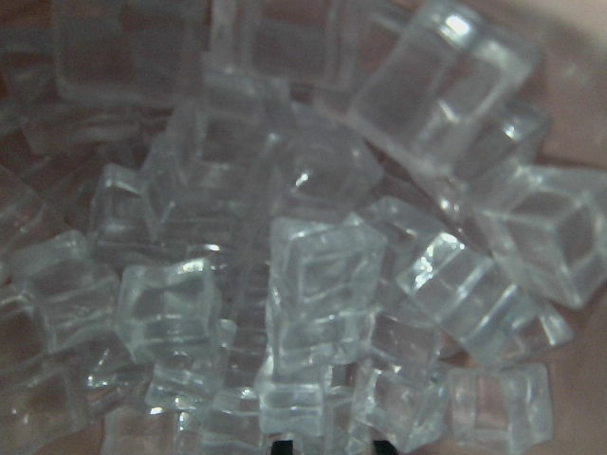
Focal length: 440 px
- the spot at pixel 31,24 camera range: 11.9 centimetres
- range the spot at pixel 539,25 to the spot at pixel 552,407: 13.5 centimetres
- the spot at pixel 552,407 distance from lens: 16.6 centimetres
- greater camera distance (the spot at pixel 575,424, the spot at pixel 153,141): the spot at pixel 575,424
